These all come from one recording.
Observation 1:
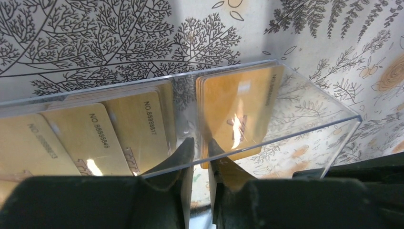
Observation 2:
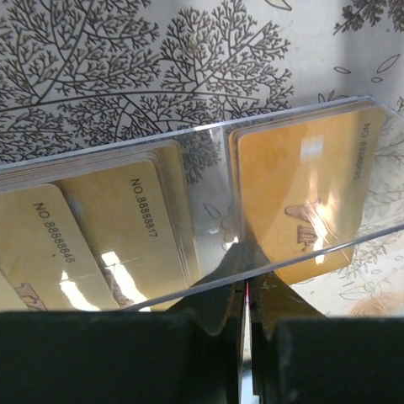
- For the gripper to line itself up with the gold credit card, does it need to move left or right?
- Left.
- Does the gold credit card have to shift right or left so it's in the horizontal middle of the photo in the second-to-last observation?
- Right.
